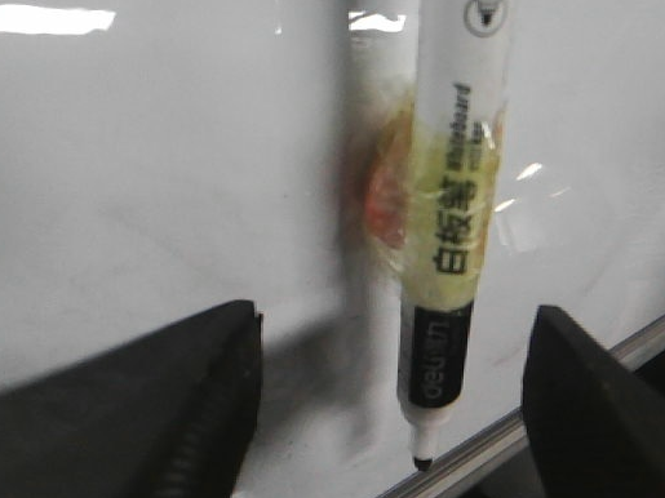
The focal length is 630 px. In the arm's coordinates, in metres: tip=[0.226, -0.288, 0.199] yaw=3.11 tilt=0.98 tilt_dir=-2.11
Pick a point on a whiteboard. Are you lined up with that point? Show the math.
Whiteboard: pixel (174, 164)
Going straight down, the gripper lands at: (305, 368)
Error right in the picture ≈ -0.046 m
Error up in the picture ≈ 0.023 m
Picture right, in the arm's axes = (cos(yaw), sin(yaw)) = (cos(3.11), sin(3.11)) = (-1.000, 0.032)
Picture up, in the arm's axes = (-sin(yaw), cos(yaw)) = (-0.032, -1.000)
Move = error right × picture right + error up × picture up = -0.046 × (-1.000, 0.032) + 0.023 × (-0.032, -1.000) = (0.045, -0.024) m
Target = tip + move = (0.226, -0.288) + (0.045, -0.024) = (0.271, -0.312) m
Length of the move = √(0.045² + (-0.024)²) = 0.051 m
Lined up (within 0.02 m)? 0.051 ≥ 0.02, so no
